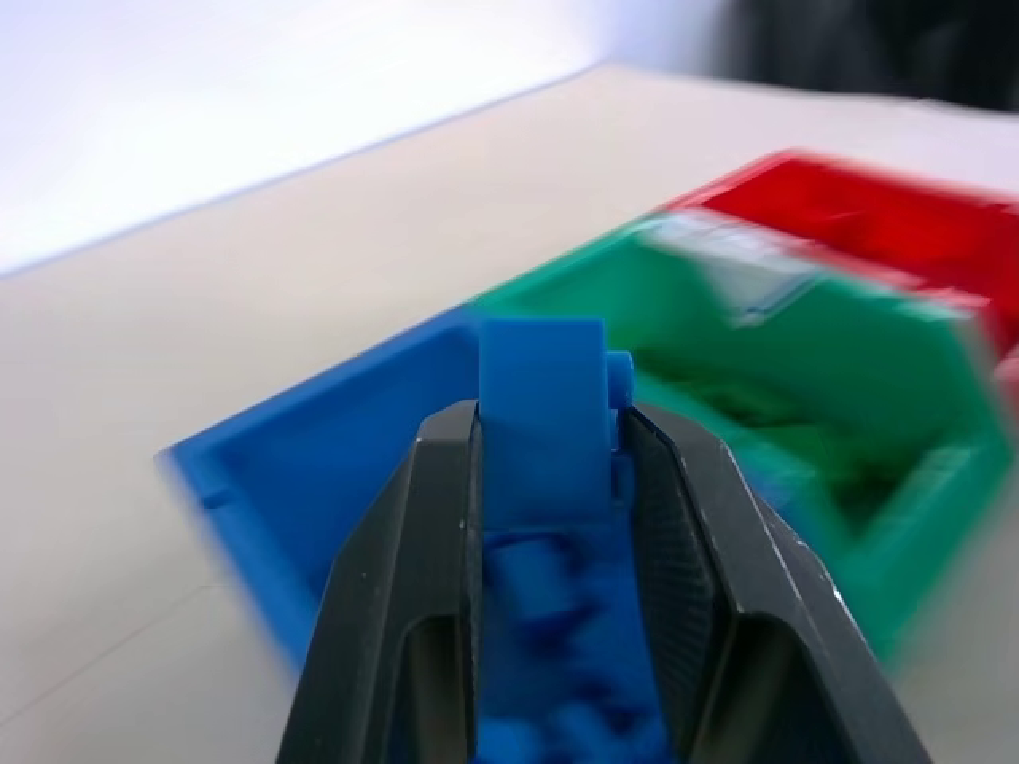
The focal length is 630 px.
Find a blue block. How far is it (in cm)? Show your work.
Pixel: (546, 414)
Endpoints: (555, 320), (555, 526)
Apparent size = 526 − 320 = 206 px
Real size ≈ 3.0 cm
Distance from the camera = focal length × real size / apparent size = 630 × 3.0 / 206 = 9.2 cm
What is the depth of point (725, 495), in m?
0.067
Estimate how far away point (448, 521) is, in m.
0.065
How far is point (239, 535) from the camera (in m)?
0.173
